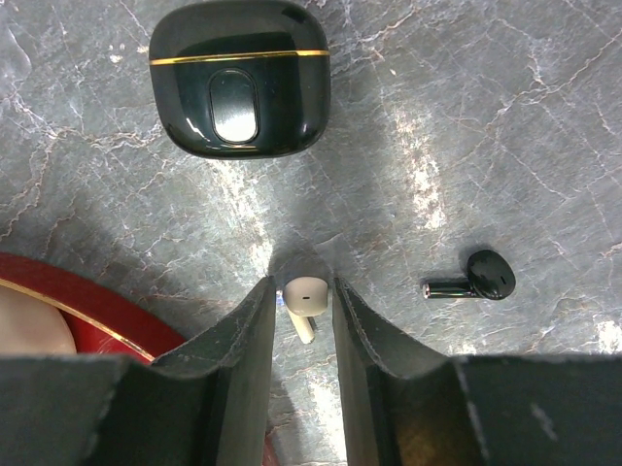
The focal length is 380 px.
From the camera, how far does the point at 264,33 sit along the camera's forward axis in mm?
102

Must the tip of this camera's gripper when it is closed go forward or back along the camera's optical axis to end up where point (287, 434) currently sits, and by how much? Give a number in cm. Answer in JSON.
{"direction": "forward", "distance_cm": 3.6}

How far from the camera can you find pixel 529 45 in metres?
0.115

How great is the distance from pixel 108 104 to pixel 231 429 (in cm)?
12.1

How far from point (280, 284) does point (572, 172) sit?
112 millimetres

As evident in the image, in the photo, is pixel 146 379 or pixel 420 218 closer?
pixel 146 379

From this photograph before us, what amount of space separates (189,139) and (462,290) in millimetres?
110

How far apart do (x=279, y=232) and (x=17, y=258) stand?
0.110m

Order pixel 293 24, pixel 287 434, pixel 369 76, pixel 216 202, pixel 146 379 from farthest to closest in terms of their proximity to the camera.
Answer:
1. pixel 287 434
2. pixel 216 202
3. pixel 369 76
4. pixel 293 24
5. pixel 146 379

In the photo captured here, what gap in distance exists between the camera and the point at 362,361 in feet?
0.233

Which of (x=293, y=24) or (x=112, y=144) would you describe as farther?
(x=112, y=144)

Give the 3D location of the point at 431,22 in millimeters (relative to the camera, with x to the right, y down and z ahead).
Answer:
(38, -65, 115)

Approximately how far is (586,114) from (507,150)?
0.025 m

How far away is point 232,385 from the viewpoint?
60 mm

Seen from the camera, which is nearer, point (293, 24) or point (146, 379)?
point (146, 379)

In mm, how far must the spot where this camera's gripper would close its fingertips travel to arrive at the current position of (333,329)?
23

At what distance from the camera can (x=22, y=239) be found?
6.18 inches

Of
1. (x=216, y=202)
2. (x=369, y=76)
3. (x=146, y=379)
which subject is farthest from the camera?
(x=216, y=202)

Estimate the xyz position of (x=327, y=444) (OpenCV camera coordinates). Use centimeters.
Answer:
(0.9, 10.3, 18.5)

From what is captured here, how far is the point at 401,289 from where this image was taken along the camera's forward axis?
0.150 m

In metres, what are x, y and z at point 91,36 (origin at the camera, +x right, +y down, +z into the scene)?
(-0.072, -0.066, 0.125)

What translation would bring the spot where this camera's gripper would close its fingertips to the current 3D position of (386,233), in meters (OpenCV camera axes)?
(0.031, -0.021, -0.007)

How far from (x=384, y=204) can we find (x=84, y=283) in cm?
12.6

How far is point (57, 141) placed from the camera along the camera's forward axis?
0.458 ft

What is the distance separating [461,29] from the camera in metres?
0.115

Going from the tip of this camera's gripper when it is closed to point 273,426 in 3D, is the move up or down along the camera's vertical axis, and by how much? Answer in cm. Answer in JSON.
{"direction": "down", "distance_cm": 7.3}

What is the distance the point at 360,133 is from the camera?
0.129 meters
